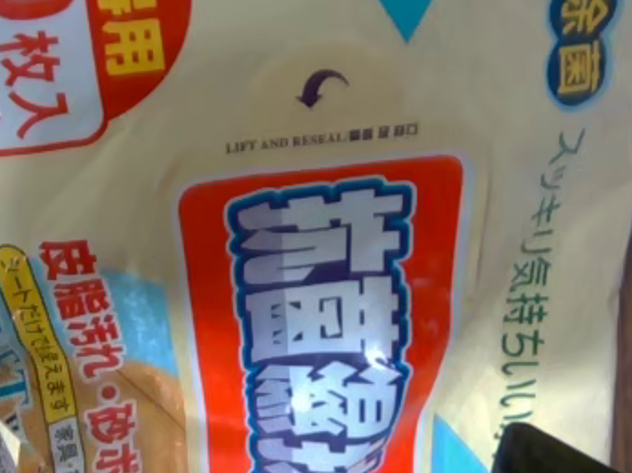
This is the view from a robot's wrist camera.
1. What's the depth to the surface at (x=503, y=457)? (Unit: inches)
4.0 in
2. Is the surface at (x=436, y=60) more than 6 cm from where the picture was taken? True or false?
True
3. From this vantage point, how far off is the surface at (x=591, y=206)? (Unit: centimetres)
14.2 cm
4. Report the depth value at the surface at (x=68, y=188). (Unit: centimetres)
10.5 cm
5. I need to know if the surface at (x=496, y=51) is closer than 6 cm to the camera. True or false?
False
